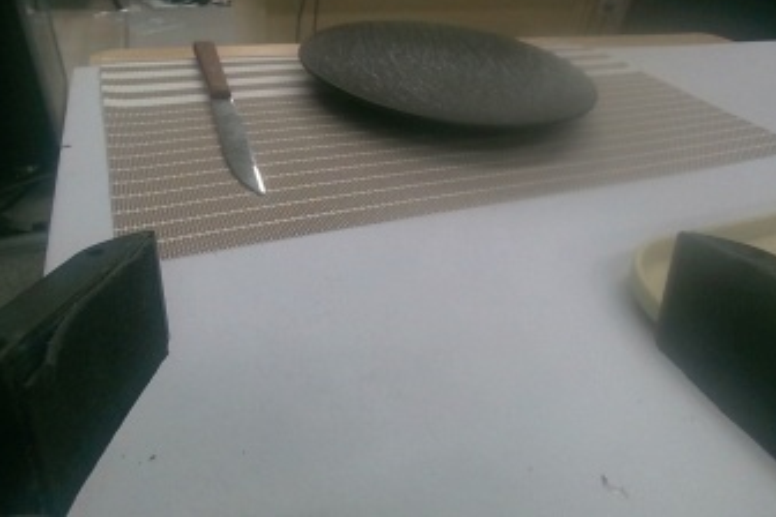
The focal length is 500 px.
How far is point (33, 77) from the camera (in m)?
1.180
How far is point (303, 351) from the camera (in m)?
0.171
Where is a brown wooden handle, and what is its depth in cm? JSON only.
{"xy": [209, 63], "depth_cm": 35.0}
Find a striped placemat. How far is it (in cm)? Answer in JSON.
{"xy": [359, 167], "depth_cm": 27.1}
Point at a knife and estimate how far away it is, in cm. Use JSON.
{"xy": [236, 151], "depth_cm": 27.0}
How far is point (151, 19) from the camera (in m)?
2.346
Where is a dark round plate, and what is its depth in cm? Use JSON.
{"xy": [458, 75], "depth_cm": 38.2}
